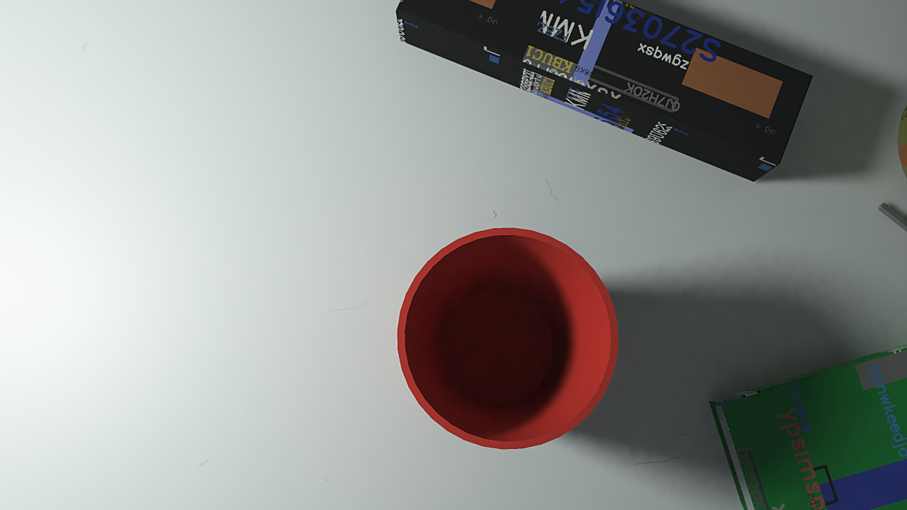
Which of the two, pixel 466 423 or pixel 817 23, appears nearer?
pixel 466 423

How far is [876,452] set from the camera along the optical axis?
44.6 cm

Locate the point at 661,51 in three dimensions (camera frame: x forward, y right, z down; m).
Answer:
(0.452, 0.099, -0.097)

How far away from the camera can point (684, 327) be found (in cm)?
47.5

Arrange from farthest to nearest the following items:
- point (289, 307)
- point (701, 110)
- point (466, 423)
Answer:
1. point (289, 307)
2. point (701, 110)
3. point (466, 423)

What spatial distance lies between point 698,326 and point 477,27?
0.18m

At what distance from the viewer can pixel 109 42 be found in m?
0.50

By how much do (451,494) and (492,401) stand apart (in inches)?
1.94

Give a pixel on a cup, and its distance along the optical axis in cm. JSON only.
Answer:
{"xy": [507, 338], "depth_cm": 47.1}

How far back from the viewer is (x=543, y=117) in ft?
1.61

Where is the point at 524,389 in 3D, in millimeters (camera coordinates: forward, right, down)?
(467, 35, 66)

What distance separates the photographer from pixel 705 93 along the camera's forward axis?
1.475ft

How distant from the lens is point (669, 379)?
472 millimetres

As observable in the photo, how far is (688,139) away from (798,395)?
5.22 inches

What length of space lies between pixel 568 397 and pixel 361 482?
0.404 ft

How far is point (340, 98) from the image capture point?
0.49 m

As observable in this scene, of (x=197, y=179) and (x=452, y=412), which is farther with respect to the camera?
(x=197, y=179)

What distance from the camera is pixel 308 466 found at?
0.47 metres
